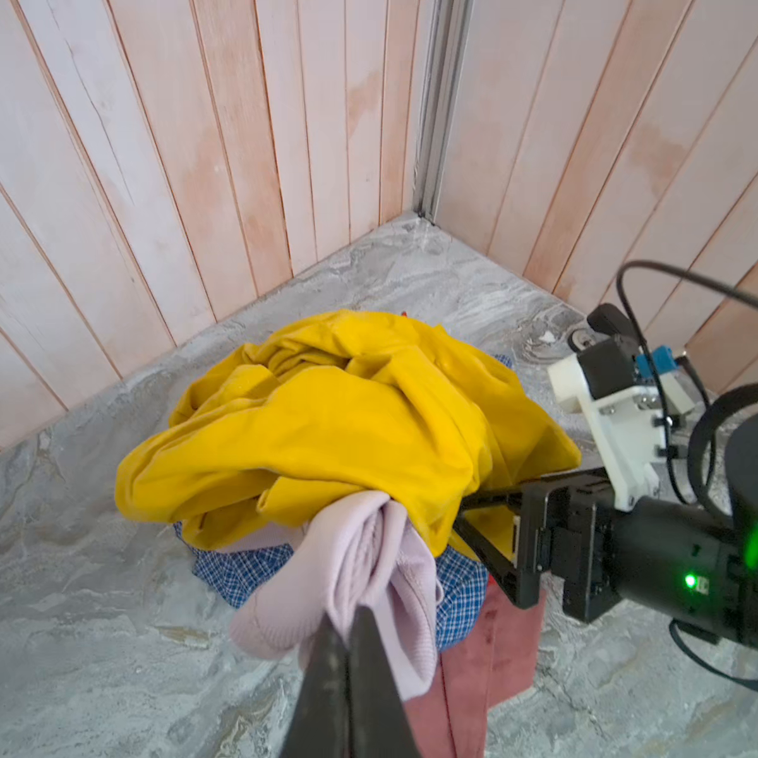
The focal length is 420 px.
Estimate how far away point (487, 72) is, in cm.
58.0
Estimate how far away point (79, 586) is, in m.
0.384
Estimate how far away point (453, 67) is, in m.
0.596
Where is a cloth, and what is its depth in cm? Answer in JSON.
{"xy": [487, 669], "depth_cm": 33.6}
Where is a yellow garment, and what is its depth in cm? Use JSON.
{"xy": [365, 403], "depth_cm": 22.1}
